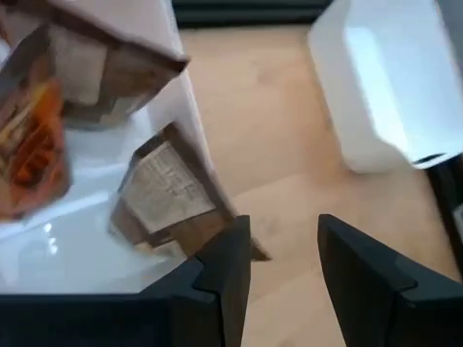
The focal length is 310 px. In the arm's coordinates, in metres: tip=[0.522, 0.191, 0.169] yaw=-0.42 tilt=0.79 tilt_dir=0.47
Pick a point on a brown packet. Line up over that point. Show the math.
Brown packet: at (3, 163)
Spot straight below the gripper: (154, 242)
Offset right in the image ≈ -0.092 m
Offset up in the image ≈ 0.031 m
Image right, in the arm's axes = (cos(yaw), sin(yaw)) = (cos(-0.42), sin(-0.42)) = (0.913, -0.408)
Image up, in the arm's axes = (-sin(yaw), cos(yaw)) = (0.408, 0.913)
Move = offset right · image right + offset up · image up = -0.092 · (0.913, -0.408) + 0.031 · (0.408, 0.913) = (-0.071, 0.066) m
Goal = tip + move = (0.522, 0.191) + (-0.071, 0.066) = (0.451, 0.257) m
Length of the move = √((-0.071)² + 0.066²) = 0.097 m
Already lined up (within 0.02 m)? 0.097 ≥ 0.02, so no
